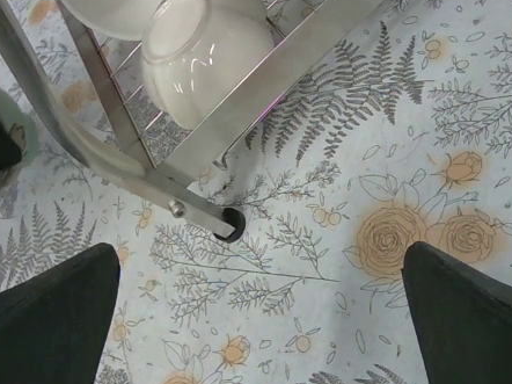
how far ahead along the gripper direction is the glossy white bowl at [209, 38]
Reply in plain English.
The remaining forward travel before the fingers are even with the glossy white bowl at [209, 38] is 171 millimetres.

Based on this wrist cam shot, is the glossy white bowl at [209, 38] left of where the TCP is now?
Yes

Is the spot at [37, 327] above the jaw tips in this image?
No.

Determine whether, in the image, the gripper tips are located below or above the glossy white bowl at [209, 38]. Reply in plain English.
In the image, the gripper tips are below the glossy white bowl at [209, 38].

